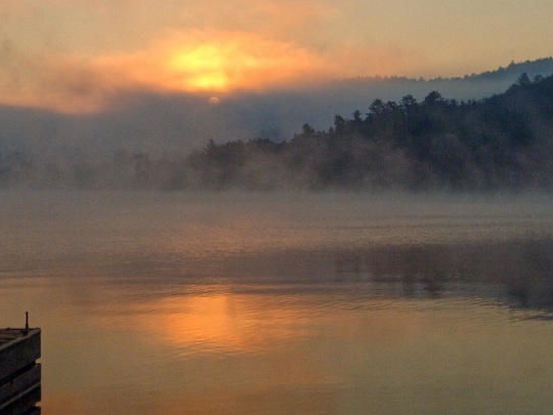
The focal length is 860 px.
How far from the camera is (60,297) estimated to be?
27.4 m

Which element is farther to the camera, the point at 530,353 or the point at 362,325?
the point at 362,325

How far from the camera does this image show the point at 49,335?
2058 centimetres

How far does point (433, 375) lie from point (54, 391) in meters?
7.08

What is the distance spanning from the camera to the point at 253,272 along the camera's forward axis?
36109mm

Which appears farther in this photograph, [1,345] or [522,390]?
[522,390]

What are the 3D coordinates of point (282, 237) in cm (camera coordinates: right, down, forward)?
(37, 202, 5844)

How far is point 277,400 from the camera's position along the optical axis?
582 inches

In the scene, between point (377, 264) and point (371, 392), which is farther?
point (377, 264)

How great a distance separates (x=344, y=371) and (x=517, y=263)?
22977mm

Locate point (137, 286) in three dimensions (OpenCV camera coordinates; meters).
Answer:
(-5.06, 2.88, 31.17)

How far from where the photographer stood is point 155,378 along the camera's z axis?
638 inches

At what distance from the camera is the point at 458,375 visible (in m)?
16.6

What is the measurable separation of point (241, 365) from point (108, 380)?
9.20ft

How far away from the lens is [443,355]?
18360 millimetres

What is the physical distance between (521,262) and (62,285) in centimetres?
2006

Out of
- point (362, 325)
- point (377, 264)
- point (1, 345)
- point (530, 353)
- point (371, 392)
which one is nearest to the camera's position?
point (1, 345)

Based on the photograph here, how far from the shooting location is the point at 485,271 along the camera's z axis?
116 ft

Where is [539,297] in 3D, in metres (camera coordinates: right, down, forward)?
(8.19, 2.82, 27.37)

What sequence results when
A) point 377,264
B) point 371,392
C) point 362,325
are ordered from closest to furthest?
point 371,392, point 362,325, point 377,264

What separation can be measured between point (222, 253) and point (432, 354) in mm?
28195

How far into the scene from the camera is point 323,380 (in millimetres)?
16333

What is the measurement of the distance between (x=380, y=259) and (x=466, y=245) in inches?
382
